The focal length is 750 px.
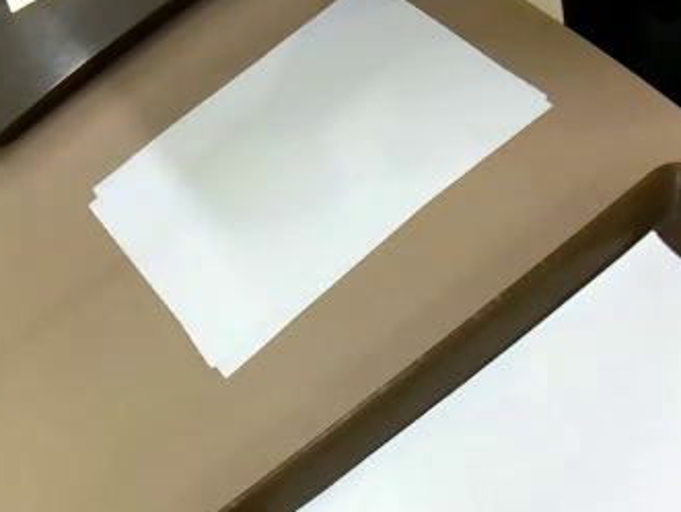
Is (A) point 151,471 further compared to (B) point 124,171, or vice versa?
(B) point 124,171

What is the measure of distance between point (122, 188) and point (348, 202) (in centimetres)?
19.1

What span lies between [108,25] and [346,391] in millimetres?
452

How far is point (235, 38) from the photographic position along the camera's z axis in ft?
2.059

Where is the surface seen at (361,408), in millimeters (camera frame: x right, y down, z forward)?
(12, 83, 401)

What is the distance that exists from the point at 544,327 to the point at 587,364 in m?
0.034

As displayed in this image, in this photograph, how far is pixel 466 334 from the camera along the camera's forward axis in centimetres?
41.0

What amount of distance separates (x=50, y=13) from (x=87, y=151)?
0.743 feet

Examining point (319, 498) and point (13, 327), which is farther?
point (13, 327)

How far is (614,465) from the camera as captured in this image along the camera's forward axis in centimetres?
37.4

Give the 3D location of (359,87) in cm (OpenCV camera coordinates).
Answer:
(1.5, -12.9, 55.8)

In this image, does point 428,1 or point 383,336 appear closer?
point 383,336

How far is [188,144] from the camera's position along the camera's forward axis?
0.577 m

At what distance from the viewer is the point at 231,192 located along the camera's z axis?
0.541 metres

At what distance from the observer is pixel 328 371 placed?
451 millimetres

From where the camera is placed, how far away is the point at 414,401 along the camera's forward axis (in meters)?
0.411

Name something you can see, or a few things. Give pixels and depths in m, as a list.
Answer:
- sheet [607, 488]: 0.369 m

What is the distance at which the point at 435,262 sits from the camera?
46.9cm
